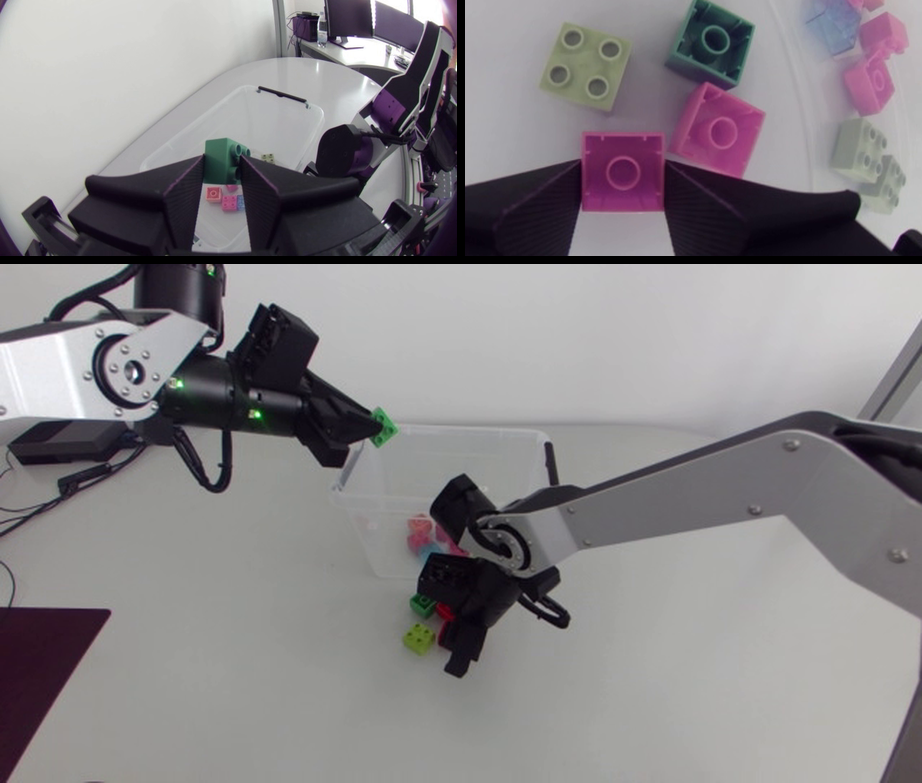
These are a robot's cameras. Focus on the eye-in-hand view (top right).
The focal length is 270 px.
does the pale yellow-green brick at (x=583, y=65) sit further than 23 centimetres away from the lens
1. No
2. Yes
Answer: 1
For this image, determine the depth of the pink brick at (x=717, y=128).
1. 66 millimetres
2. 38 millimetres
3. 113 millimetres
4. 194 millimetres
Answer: 3
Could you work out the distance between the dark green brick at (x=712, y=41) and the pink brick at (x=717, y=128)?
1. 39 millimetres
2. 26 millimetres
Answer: 1
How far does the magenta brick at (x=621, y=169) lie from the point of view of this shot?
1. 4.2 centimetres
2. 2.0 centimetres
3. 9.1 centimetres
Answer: 3
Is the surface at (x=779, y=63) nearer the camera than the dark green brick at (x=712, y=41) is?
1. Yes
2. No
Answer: 2
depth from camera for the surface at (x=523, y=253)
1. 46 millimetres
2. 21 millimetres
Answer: 1
